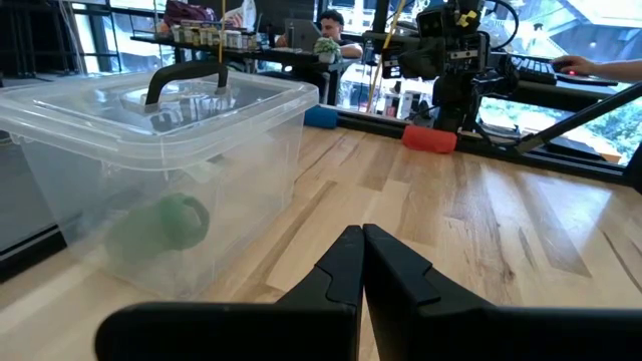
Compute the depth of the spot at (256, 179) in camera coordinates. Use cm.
It's roughly 33.7 cm from the lens.

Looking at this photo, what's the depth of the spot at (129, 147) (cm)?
That's 20.8 cm.

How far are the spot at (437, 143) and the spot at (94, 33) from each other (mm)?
They're about 4714 mm apart.

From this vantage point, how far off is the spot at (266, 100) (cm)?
Close to 31.7 cm.

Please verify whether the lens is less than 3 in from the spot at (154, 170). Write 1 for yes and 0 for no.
0

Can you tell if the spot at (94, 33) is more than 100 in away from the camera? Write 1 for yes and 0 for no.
1

